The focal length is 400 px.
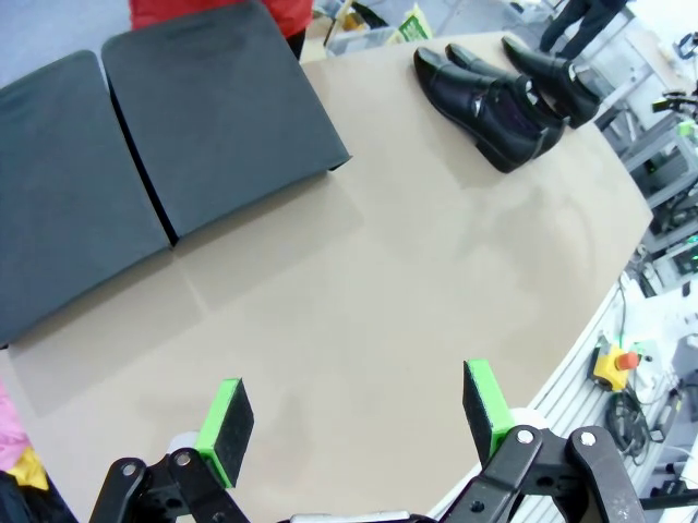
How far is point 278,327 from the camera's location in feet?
1.360

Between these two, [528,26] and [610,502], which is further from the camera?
[528,26]

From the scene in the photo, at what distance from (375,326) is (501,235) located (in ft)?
0.837

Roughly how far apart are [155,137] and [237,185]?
10.0 centimetres

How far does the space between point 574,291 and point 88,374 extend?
68.6cm

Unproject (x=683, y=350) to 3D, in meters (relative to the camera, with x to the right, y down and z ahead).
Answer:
(1.001, 0.249, 0.863)

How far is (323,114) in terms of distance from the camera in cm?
43.7

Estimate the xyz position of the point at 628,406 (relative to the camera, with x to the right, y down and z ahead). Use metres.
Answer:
(0.632, 0.316, 0.698)

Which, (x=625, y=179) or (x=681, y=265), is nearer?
(x=625, y=179)

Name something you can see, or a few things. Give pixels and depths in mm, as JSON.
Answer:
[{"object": "bare table", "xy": [359, 272], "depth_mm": 467}]

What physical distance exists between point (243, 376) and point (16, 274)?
252mm

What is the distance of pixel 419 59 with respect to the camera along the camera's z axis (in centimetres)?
61.3

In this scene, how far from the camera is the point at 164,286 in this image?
1.273 feet

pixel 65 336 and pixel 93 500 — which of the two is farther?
pixel 65 336

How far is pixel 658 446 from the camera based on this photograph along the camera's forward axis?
0.703m

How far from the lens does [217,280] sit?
409 millimetres

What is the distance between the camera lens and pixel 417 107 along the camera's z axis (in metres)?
0.602

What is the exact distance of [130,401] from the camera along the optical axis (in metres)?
0.337
